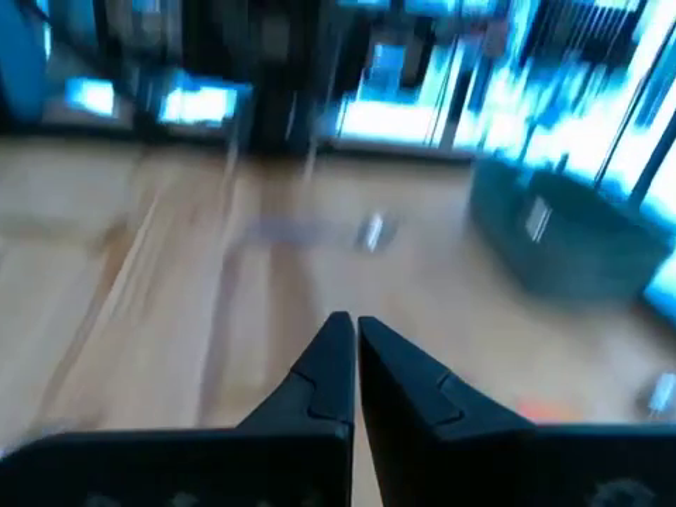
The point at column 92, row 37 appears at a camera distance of 0.536 m.
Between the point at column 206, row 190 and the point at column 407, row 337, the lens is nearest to the point at column 407, row 337.
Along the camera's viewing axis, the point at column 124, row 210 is 0.482 m out.
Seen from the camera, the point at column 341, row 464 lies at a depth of 0.035 m.
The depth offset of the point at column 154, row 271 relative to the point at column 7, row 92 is -0.167 m.
